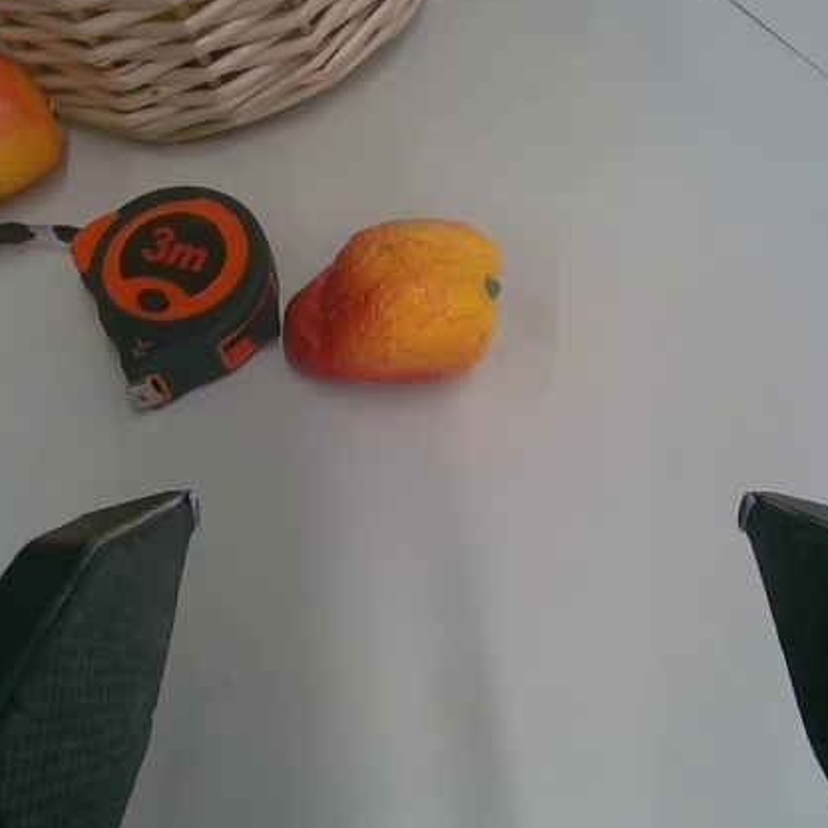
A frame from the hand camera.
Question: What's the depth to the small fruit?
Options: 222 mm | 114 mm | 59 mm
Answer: 222 mm

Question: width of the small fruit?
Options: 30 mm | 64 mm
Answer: 64 mm

